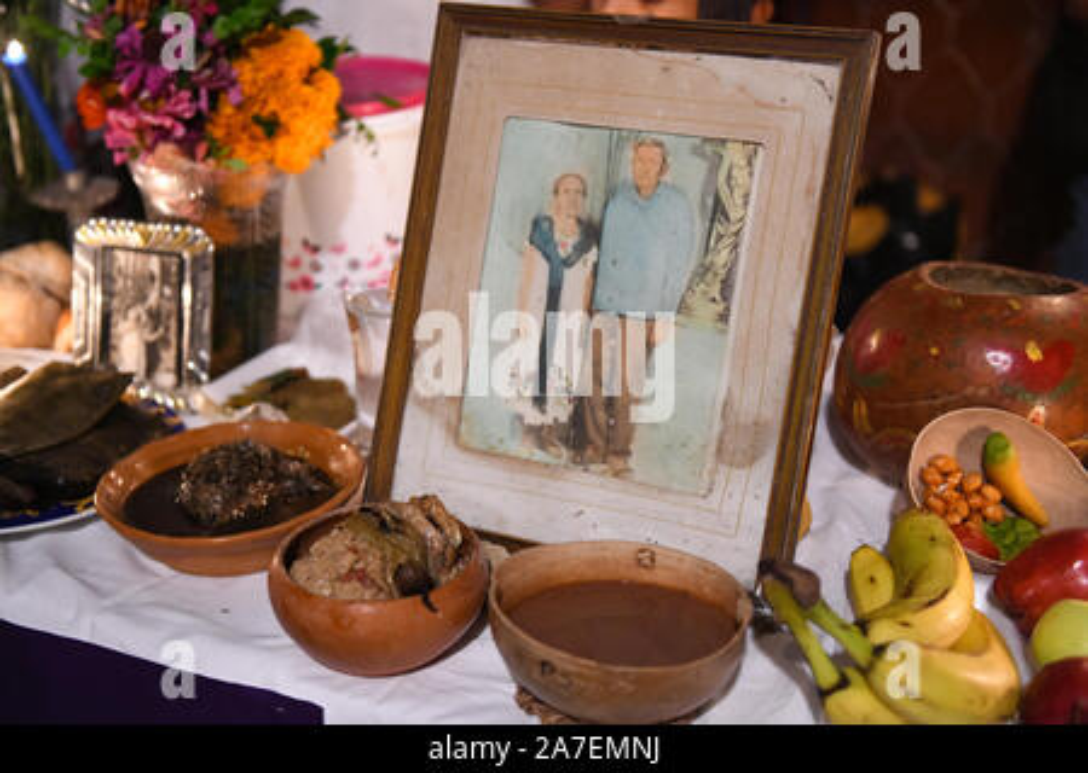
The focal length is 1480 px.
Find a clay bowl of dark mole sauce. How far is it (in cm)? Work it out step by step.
Position in the image: (228, 493)
Edge pixels: (102, 518), (363, 465)
Size in pixels = √((363 - 102)² + (518 - 465)²) = 266 px
Actual size ≈ 19.6 cm
Distance = focal length × actual size / size in pixels = 1480 × 19.6 / 266 = 109.1 cm
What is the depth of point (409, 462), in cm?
110.3
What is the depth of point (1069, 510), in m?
1.110
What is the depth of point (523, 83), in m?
1.083
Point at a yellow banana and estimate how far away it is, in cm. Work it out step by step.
Position in the image: (951, 679)
Edge pixels: (869, 684), (1019, 672)
Size in pixels = √((1019 - 869)² + (684 - 672)²) = 150 px
Actual size ≈ 9.3 cm
Distance = focal length × actual size / size in pixels = 1480 × 9.3 / 150 = 91.8 cm
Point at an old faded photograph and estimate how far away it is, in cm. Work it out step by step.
Position in the image: (608, 298)
Edge pixels: (588, 467), (632, 134)
Size in pixels = √((632 - 588)² + (467 - 134)²) = 336 px
Actual size ≈ 24.3 cm
Distance = focal length × actual size / size in pixels = 1480 × 24.3 / 336 = 107.0 cm
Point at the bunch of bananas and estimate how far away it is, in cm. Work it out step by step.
Position in the image: (903, 634)
Edge pixels: (765, 564), (1019, 701)
Size in pixels = √((1019 - 765)² + (701 - 564)²) = 289 px
Actual size ≈ 18.6 cm
Distance = focal length × actual size / size in pixels = 1480 × 18.6 / 289 = 95.3 cm
